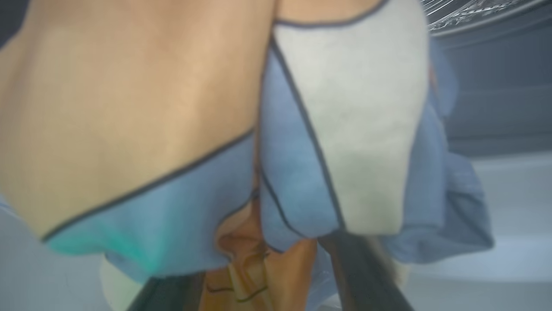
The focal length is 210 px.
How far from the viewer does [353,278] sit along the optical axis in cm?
6.4

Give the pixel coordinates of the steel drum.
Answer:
[465,13]

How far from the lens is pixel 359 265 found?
66mm
